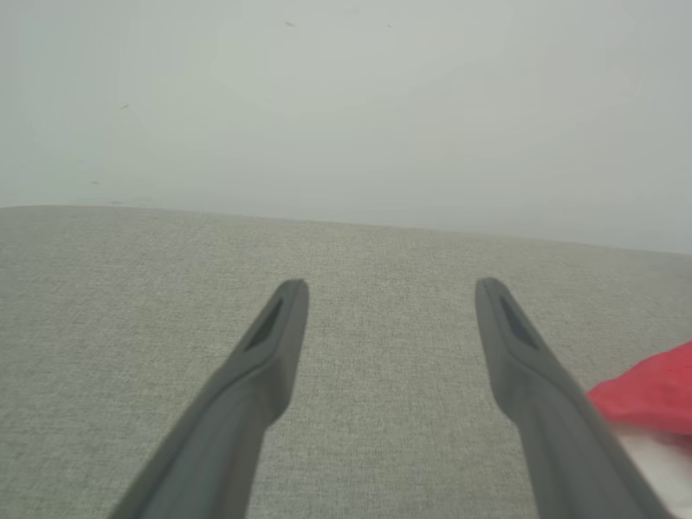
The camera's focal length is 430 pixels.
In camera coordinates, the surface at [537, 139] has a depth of 21.6 in.
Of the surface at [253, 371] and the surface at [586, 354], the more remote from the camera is the surface at [586, 354].
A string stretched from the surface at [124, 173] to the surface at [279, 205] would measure 8.3 in.
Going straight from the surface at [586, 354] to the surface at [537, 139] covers 14.8 in.
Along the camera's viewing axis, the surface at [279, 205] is 24.6 in out.
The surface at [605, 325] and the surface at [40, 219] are 19.4 in apart.
